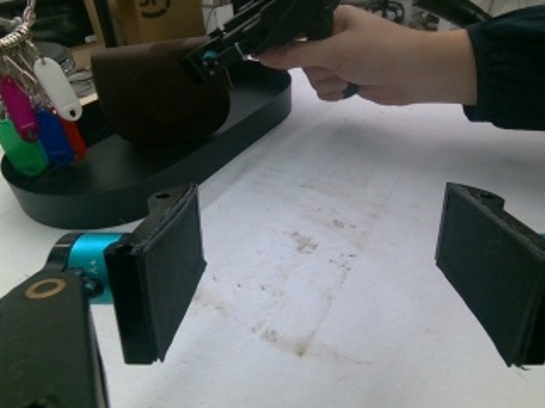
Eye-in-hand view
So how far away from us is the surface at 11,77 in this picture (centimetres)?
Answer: 26.2
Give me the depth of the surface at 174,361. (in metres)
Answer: 0.182
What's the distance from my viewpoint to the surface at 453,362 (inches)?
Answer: 6.8
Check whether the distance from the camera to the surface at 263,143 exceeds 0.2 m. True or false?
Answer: true
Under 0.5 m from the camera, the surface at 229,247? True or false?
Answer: true
